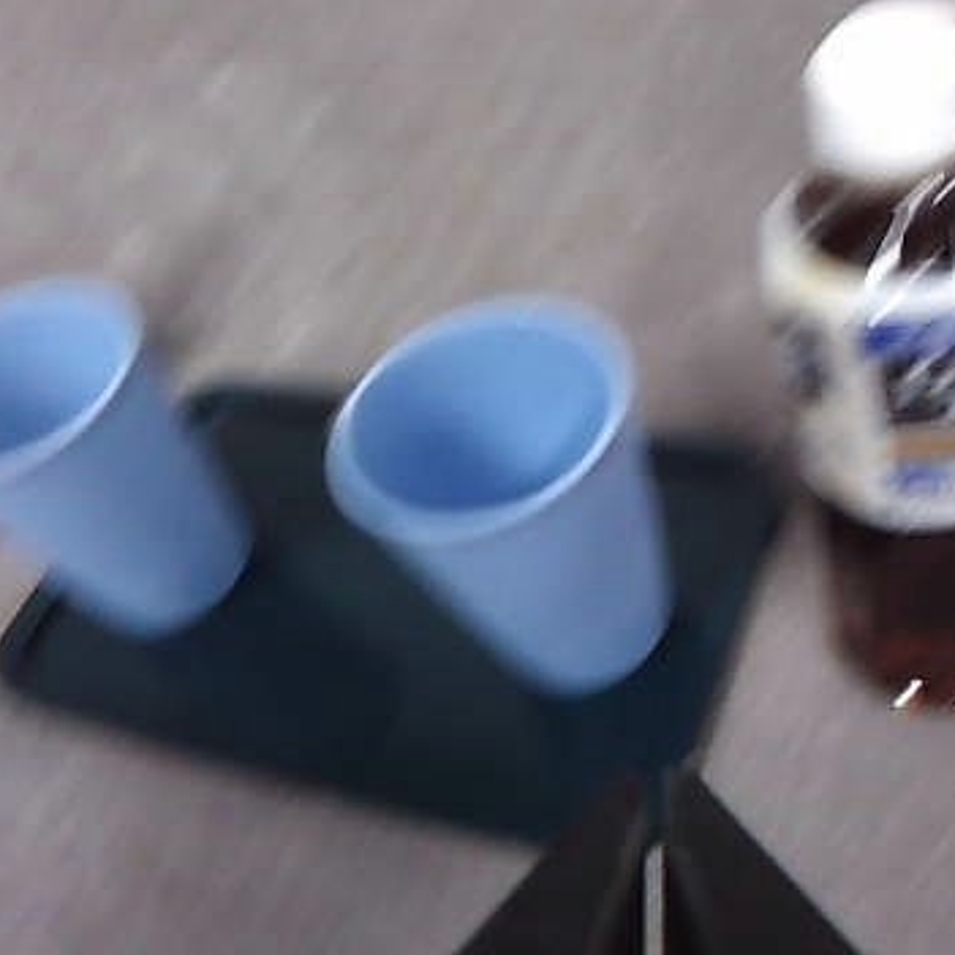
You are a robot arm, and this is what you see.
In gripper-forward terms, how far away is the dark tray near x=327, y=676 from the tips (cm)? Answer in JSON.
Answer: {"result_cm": 27.0}
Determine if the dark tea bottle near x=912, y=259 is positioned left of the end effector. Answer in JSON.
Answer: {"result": false}
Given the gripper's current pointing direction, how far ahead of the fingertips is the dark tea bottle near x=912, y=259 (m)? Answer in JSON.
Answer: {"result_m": 0.137}
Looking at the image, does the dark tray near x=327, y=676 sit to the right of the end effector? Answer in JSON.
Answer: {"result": false}
